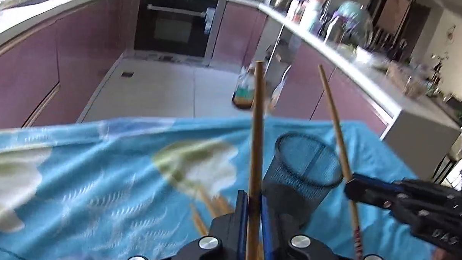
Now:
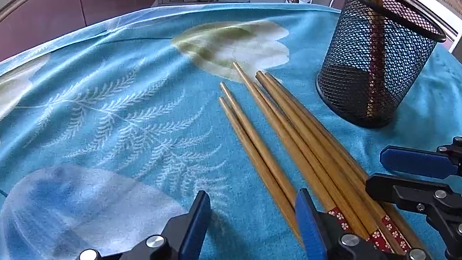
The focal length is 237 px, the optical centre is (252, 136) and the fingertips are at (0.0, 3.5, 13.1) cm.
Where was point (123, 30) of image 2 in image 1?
[113, 141]
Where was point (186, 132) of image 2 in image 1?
[171, 238]
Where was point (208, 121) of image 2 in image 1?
[184, 231]
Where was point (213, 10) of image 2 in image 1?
[182, 130]
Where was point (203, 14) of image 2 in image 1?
[174, 133]
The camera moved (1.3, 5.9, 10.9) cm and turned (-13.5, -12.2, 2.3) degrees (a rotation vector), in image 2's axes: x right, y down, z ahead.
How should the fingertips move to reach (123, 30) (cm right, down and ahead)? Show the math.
Match in image 1: (113, 141)
Lens distortion: too large to triangulate
Depth by eye: about 22.0 cm
Right of the camera: about -14.7 cm
Down from the camera: about -12.1 cm
Offset = (right, down, depth) - fingertips = (-14.7, -12.1, 22.0) - (0.0, 3.5, 13.1) = (-14.7, -15.6, 8.9) cm
Between the fingers? no
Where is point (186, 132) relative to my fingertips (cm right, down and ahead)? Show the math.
Match in image 1: (171, 238)
Lens distortion: too large to triangulate
Depth by eye: about 15.6 cm
Right of the camera: about -4.5 cm
Down from the camera: about -0.3 cm
Offset = (right, down, depth) - fingertips = (-4.5, -0.3, 15.6) - (0.0, 3.5, 13.1) = (-4.5, -3.8, 2.5) cm
Between the fingers? no
